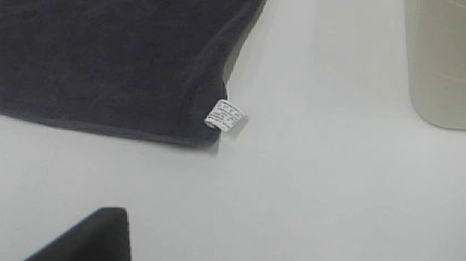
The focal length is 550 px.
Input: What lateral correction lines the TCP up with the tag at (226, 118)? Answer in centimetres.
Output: 5.3 cm to the left.
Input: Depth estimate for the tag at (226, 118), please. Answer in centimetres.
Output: Around 43.1 cm.
